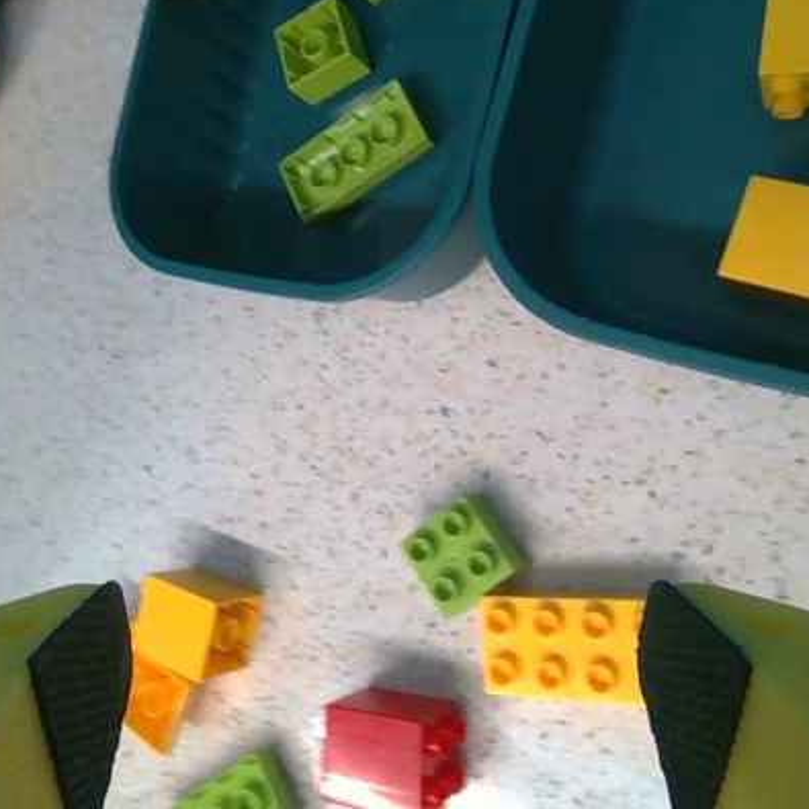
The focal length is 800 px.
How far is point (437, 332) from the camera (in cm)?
32.0
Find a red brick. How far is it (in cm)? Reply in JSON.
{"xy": [394, 746], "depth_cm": 26.8}
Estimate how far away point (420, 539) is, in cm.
28.4
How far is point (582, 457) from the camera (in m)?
0.284
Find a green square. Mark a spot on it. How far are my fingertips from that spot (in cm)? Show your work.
Where the fingertips would meet: at (383, 623), depth ≈ 9.3 cm
Green square: at (461, 554), depth ≈ 28.0 cm
Ahead = object depth - fingertip depth = 28.0 - 9.3 = 18.7 cm
Right of the fingertips ≈ 3.0 cm
Down from the fingertips ≈ 4.5 cm
Straight-line distance = √(ahead² + right² + down²) = √(18.7² + 3.0² + 4.5²) = 19.5 cm
